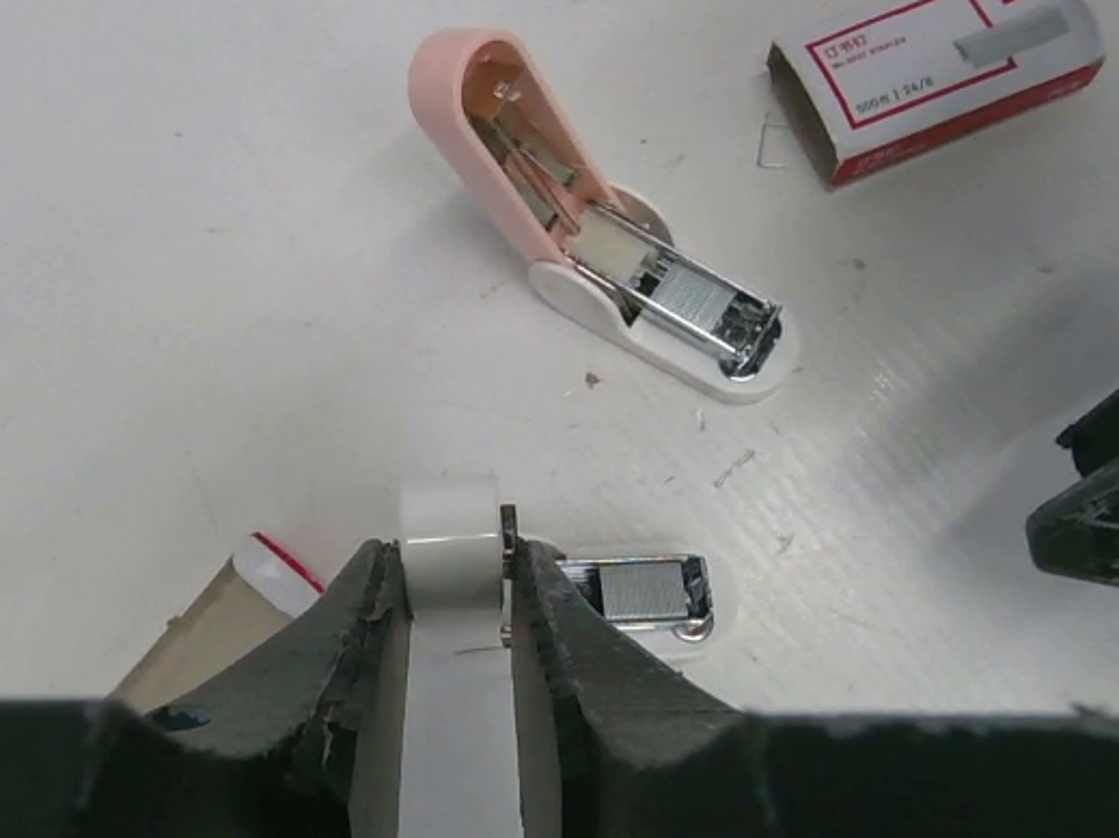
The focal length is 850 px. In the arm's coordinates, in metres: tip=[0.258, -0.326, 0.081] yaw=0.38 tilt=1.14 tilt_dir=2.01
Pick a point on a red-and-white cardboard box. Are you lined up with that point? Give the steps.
Red-and-white cardboard box: at (992, 39)
Going straight down, the gripper lands at: (460, 561)
Offset right in the image ≈ 0.125 m
Offset up in the image ≈ 0.132 m
Image right, in the arm's axes = (cos(yaw), sin(yaw)) = (cos(0.38), sin(0.38)) = (0.929, 0.371)
Image up, in the arm's axes = (-sin(yaw), cos(yaw)) = (-0.371, 0.929)
Move = offset right · image right + offset up · image up = 0.125 · (0.929, 0.371) + 0.132 · (-0.371, 0.929) = (0.067, 0.169) m
Goal = tip + move = (0.258, -0.326) + (0.067, 0.169) = (0.325, -0.157) m
Distance to move = √(0.067² + 0.169²) = 0.182 m
Lined up (within 0.02 m)? 0.182 ≥ 0.02, so no
